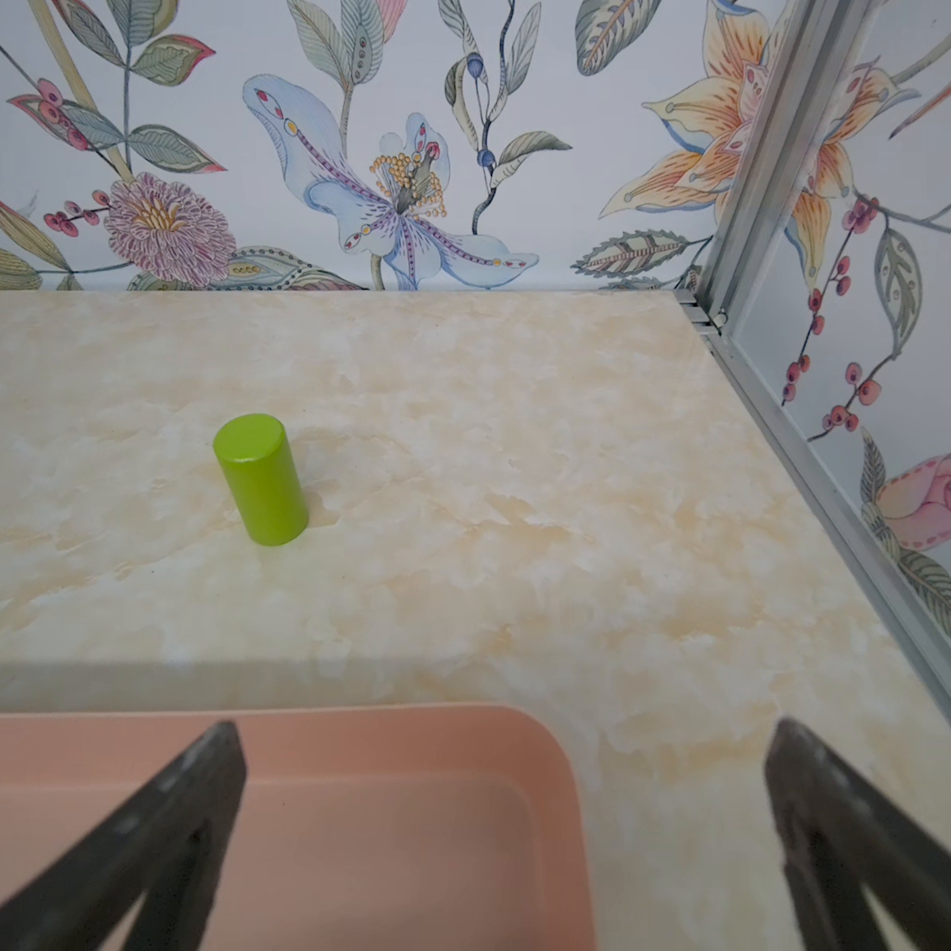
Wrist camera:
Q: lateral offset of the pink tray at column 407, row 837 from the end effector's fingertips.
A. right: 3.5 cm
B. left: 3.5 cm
B
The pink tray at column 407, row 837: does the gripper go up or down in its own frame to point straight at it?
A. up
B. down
B
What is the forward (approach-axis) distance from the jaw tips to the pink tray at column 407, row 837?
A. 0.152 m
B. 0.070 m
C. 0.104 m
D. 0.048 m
D
